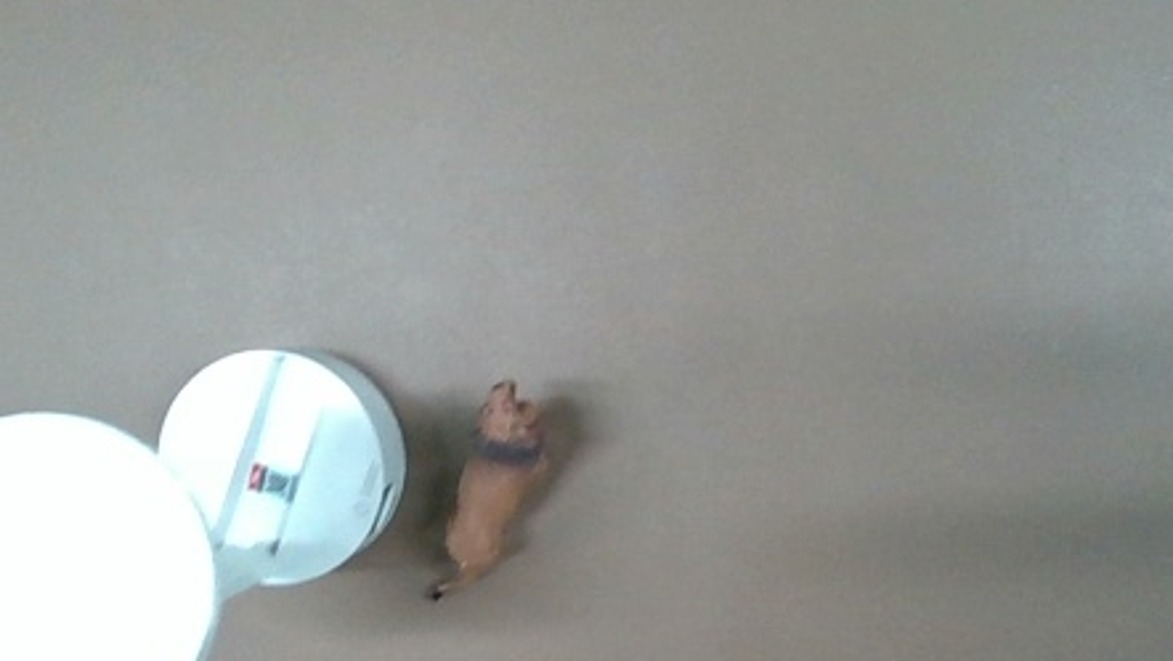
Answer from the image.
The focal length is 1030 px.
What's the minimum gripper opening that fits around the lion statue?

About 3.2 centimetres.

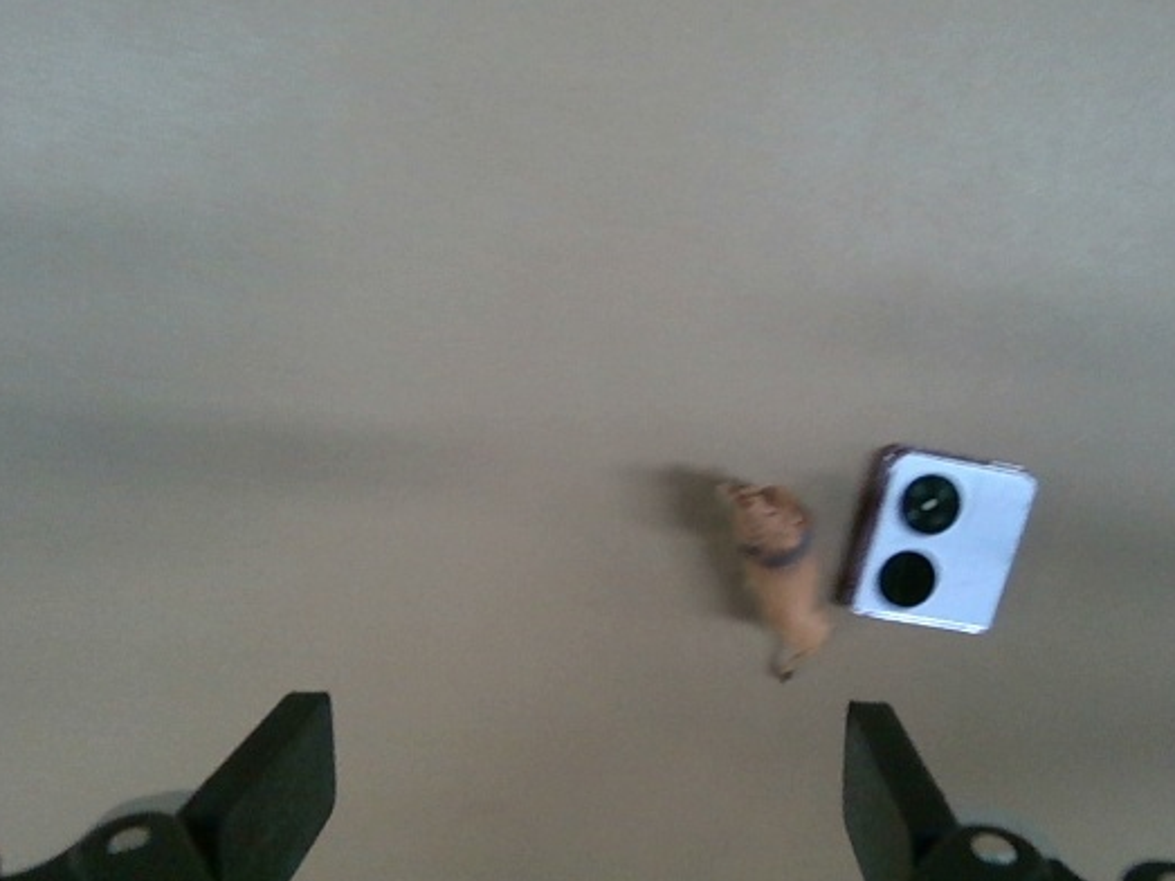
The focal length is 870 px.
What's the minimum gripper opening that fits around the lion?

About 3.5 centimetres.

